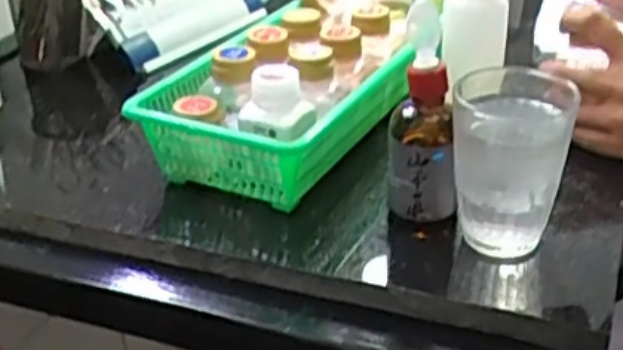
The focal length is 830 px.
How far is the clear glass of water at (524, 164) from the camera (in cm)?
47.7
